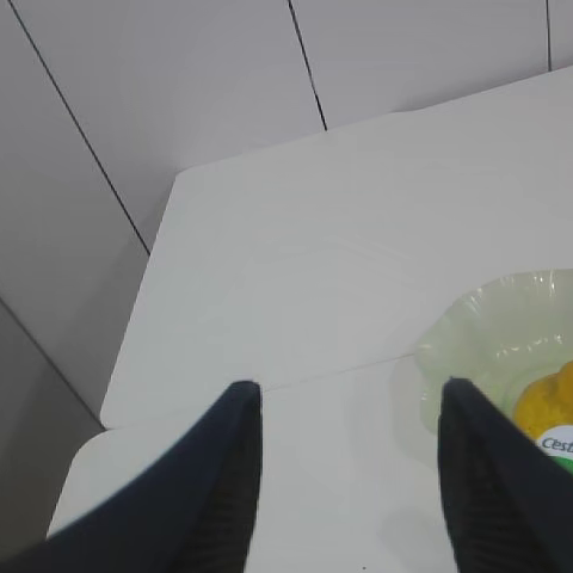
In this picture, how far from the camera is the plate located at (481, 324)? (in cm) Number only. 50.9
Should you shift left or right to be lined up with the plate located at (481, 324)? right
